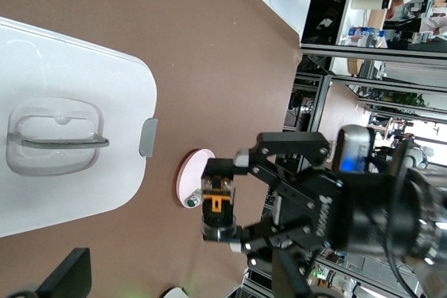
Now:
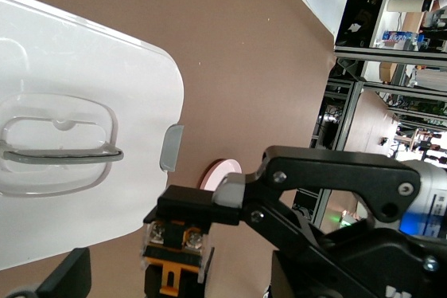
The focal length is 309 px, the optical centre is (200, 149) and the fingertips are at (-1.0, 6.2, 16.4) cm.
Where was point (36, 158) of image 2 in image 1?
[45, 144]
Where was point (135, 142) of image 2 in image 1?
[118, 133]
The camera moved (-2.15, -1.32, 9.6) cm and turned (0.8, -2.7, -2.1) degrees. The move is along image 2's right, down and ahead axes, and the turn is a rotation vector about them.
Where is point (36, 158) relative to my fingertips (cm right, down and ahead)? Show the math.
Match in image 1: (45, 144)
Lens distortion: small
With the camera's turn undone = (45, 144) rotated by (-0.8, 2.7, 2.1) degrees = (63, 143)
Shift in x = 63 - 36 = 27 px
Pixels from centre = 63 - 200 = -137 px
Depth = (focal length × move right - pixels from centre × move ahead) / shift = (309 × (-2.15) - (-137) × 9.6) / 27 = (-664.35 - (-1315.2)) / 27 = 650.85 / 27 = 24.1 cm
Right of the camera = (x - centre x) × depth / focal length = (36 - 200) × 24.1 / 309 = -12.8 cm
Down from the camera = (y - centre y) × depth / focal length = (158 - 149) × 24.1 / 309 = 0.7 cm
From the fingertips = (right, down, depth) - fingertips = (-12.8, 0.7, 24.1) - (-1.0, 6.2, 16.4) = (-11.8, -5.5, 7.7) cm
Between the fingers? no
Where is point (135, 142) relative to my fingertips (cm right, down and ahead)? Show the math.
Match in image 1: (118, 133)
Lens distortion: small
With the camera's turn undone = (118, 133) rotated by (-0.8, 2.7, 2.1) degrees = (134, 135)
Shift in y = 135 - 142 = -7 px, too small to triangulate
Estimated depth ≈ 36.4 cm
Right of the camera = (x - centre x) × depth / focal length = (135 - 200) × 36.4 / 309 = -7.7 cm
Down from the camera = (y - centre y) × depth / focal length = (142 - 149) × 36.4 / 309 = -0.8 cm
From the fingertips = (right, down, depth) - fingertips = (-7.7, -0.8, 36.4) - (-1.0, 6.2, 16.4) = (-6.7, -7.0, 20.0) cm
Between the fingers? no
